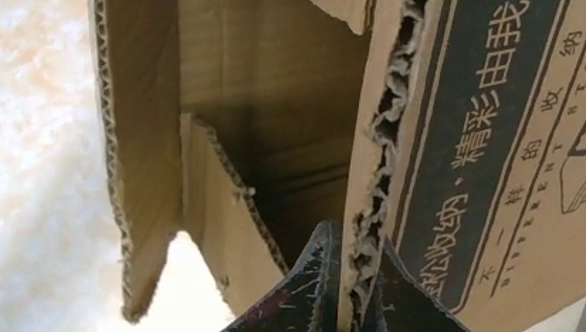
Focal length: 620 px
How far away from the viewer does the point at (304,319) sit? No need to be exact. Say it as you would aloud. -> nine centimetres
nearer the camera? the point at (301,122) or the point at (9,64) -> the point at (301,122)
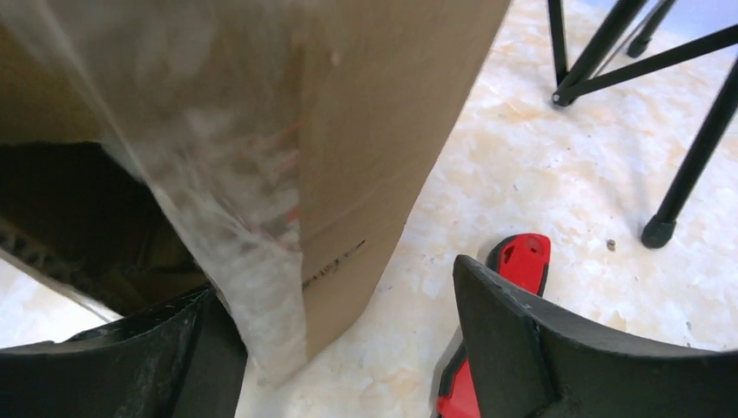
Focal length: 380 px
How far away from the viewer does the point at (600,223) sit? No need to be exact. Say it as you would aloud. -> thirty-one centimetres
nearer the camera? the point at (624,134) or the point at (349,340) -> the point at (349,340)
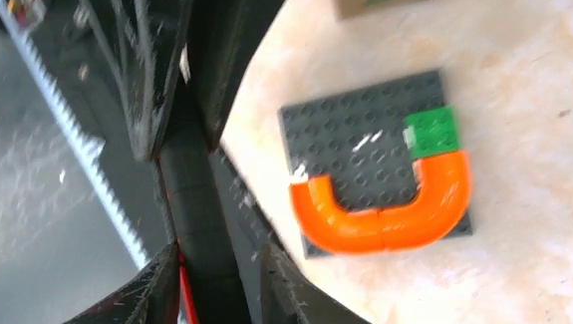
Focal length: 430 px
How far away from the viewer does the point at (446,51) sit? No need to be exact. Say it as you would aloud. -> thirty-five centimetres
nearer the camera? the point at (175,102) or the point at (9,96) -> the point at (175,102)
